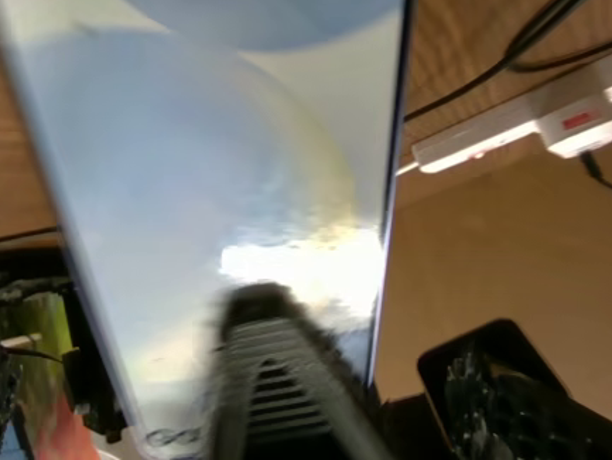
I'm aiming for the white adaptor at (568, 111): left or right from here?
Confirmed: right.

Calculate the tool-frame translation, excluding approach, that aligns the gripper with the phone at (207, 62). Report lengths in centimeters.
Shift 0.5 centimeters to the left and 5.9 centimeters up.

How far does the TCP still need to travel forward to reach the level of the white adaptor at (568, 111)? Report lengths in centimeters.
The white adaptor at (568, 111) is 27.8 centimeters ahead.

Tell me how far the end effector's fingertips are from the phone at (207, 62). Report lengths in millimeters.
About 61 millimeters straight-line.

